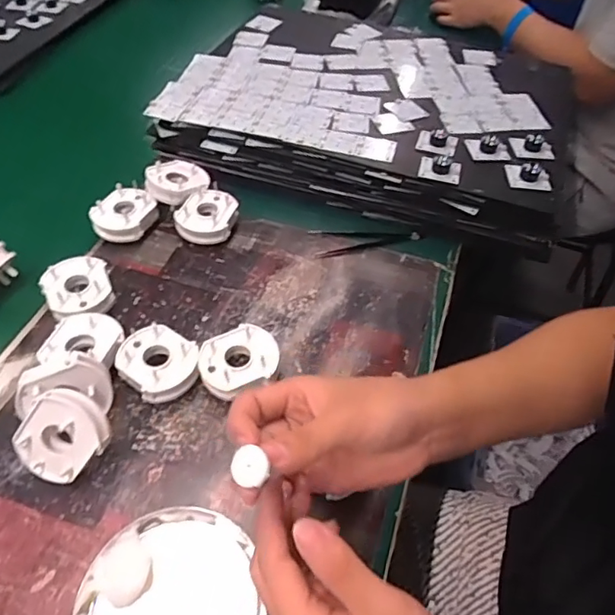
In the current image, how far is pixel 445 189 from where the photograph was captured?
58.7 cm

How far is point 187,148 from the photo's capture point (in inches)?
26.03

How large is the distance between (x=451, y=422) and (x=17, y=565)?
32.8 cm

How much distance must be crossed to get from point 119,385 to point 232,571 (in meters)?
0.191

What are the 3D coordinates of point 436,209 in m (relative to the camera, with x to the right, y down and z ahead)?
(0.146, -0.111, 0.602)

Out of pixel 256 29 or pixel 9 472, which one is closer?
pixel 9 472

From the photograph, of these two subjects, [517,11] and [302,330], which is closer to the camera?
[302,330]

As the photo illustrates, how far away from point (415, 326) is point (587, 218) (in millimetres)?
717

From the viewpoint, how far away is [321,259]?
1.951ft

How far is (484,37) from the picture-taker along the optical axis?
99.2 cm

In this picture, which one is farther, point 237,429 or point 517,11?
point 517,11

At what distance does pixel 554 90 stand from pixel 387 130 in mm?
309

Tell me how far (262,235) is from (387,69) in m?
0.330

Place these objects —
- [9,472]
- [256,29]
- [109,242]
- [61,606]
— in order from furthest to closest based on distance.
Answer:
[256,29], [109,242], [9,472], [61,606]

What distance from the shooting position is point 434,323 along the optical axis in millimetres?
549

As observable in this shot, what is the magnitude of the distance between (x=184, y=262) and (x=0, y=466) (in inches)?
10.32

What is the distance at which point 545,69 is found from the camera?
784 mm

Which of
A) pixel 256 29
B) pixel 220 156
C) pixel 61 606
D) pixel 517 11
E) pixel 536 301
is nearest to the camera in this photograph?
pixel 61 606

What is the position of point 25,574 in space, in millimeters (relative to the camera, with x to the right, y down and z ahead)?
(-204, 193, 384)

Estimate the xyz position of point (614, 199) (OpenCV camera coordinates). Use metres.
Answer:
(0.597, -0.211, 1.032)

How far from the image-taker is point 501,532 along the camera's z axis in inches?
22.93

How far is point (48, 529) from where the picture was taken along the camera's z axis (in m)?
0.404

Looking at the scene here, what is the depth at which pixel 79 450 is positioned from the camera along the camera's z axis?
1.344ft
